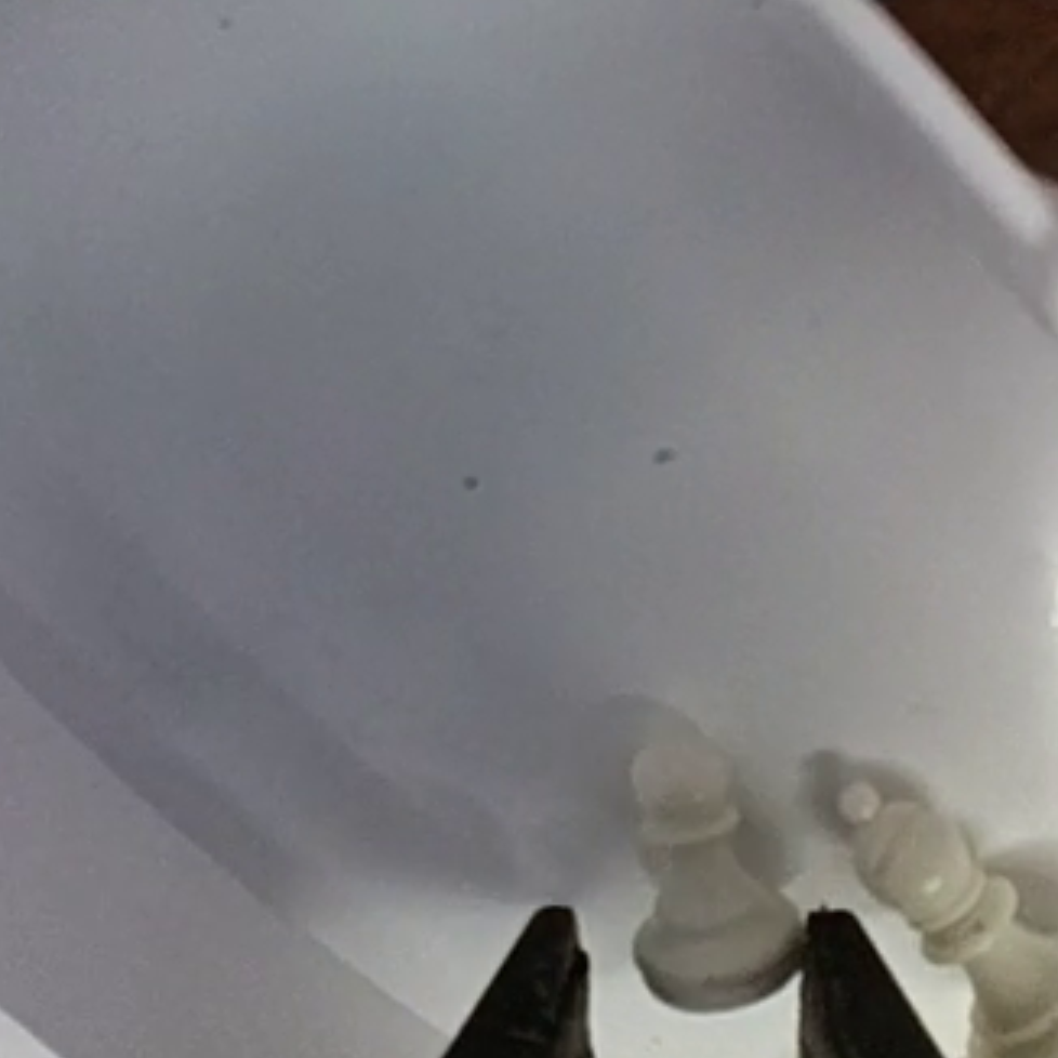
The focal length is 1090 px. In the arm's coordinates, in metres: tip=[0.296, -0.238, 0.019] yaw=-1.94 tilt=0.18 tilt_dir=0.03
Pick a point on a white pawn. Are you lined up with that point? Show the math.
White pawn: pixel (715, 946)
Spot straight below the gripper: (696, 959)
Gap right in the image ≈ 0.002 m
Gap up in the image ≈ 0.007 m
Image right, in the arm's axes = (cos(yaw), sin(yaw)) = (cos(-1.94), sin(-1.94)) = (-0.361, -0.933)
Image up, in the arm's axes = (-sin(yaw), cos(yaw)) = (0.933, -0.361)
Move = gap right × image right + gap up × image up = 0.002 × (-0.361, -0.933) + 0.007 × (0.933, -0.361) = (0.006, -0.004) m
Target = tip + move = (0.296, -0.238) + (0.006, -0.004) = (0.302, -0.242) m
Distance to move = √(0.006² + (-0.004)²) = 0.007 m
Lined up (within 0.02 m)? 0.007 < 0.02, so yes
